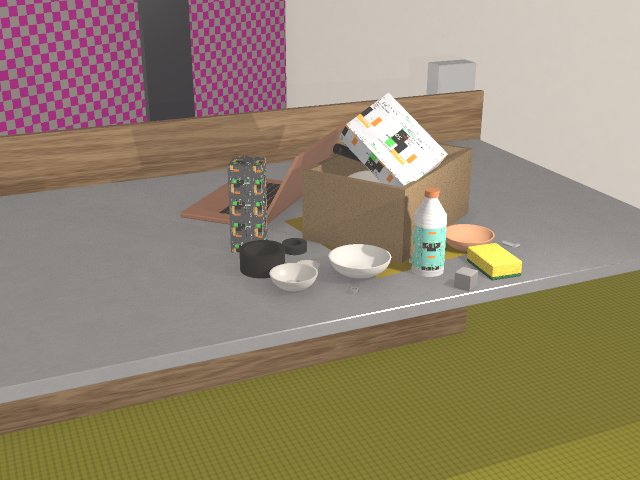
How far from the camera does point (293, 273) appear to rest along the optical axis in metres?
1.724

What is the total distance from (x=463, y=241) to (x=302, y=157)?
0.424 meters

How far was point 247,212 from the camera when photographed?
1.820 metres

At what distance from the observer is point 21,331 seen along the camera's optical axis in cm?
151.4

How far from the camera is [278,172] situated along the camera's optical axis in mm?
2418

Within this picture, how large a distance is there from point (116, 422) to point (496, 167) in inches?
54.87

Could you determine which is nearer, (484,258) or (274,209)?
(484,258)

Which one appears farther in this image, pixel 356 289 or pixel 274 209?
pixel 274 209

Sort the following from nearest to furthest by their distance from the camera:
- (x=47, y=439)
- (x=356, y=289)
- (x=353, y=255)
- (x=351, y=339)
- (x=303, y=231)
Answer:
(x=356, y=289) → (x=353, y=255) → (x=303, y=231) → (x=47, y=439) → (x=351, y=339)

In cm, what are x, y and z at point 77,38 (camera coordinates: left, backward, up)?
(114.5, -387.6, 95.2)

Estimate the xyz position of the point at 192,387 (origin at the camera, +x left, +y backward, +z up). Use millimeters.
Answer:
(414, -2667, -479)

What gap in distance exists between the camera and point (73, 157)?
2255 mm

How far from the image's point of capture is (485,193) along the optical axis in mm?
2245

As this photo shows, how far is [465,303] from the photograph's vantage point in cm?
167.3

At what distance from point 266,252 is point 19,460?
1.098 meters

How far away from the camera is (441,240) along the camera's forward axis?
1716 mm

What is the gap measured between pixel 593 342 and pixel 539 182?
3.020 ft

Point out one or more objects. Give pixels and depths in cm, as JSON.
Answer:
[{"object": "box", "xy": [392, 143], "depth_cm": 182.0}]
